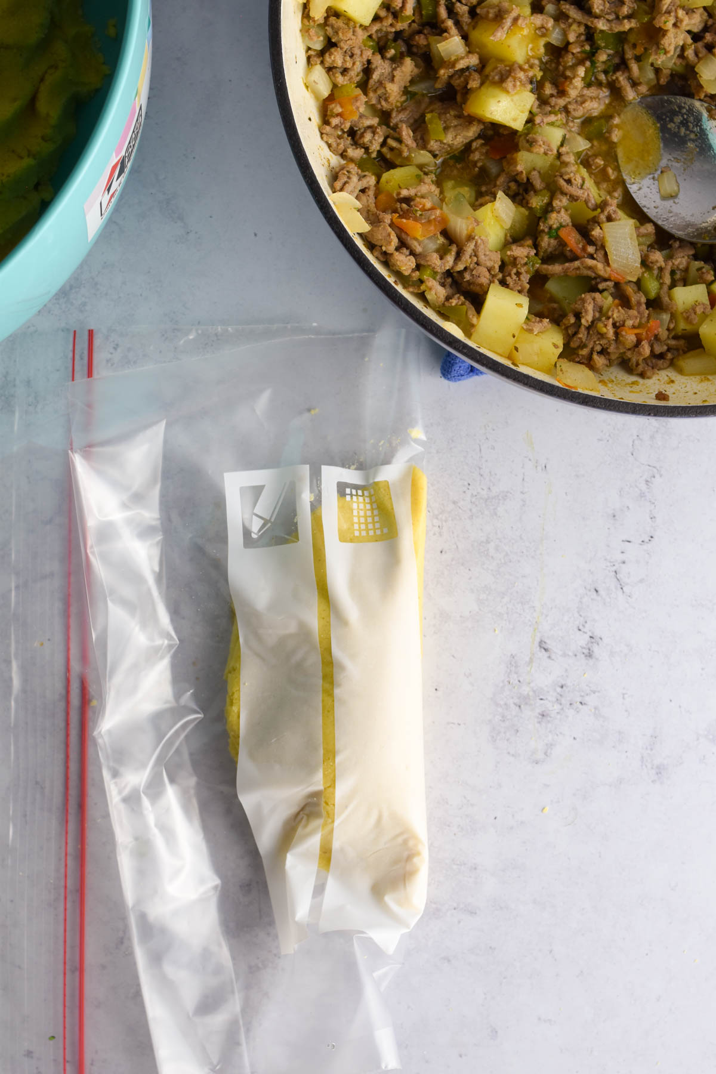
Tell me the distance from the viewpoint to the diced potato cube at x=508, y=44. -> About 443 millimeters
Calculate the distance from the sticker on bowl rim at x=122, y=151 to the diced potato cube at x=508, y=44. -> About 150 millimeters
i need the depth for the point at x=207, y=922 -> About 495 millimeters
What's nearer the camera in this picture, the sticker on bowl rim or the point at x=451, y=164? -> The sticker on bowl rim
